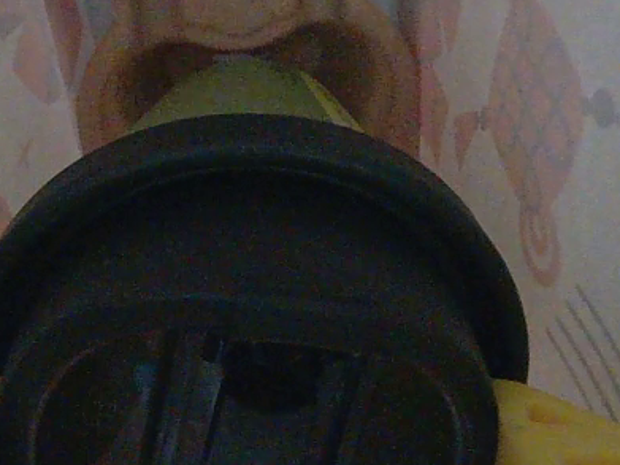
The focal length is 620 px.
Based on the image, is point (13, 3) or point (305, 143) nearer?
point (305, 143)

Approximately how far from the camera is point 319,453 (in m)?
0.080

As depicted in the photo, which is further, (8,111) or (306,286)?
(8,111)

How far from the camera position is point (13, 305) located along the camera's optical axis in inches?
3.13

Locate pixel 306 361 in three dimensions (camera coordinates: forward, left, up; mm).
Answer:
(74, 1, -15)

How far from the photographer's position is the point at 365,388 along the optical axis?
7.5 centimetres

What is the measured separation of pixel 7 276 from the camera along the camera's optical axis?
0.077m

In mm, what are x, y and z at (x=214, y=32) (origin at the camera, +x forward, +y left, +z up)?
(177, 28, 59)

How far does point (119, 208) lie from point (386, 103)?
5.19 inches

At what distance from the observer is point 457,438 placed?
0.253 ft

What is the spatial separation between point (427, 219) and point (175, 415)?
40mm

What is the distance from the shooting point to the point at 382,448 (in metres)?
0.080

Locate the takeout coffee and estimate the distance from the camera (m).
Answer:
(243, 351), 0.072 m

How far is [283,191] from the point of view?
0.078 m

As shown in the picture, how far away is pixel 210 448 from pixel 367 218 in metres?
0.035

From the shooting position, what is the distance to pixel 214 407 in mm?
75

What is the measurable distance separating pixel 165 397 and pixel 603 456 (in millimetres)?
50
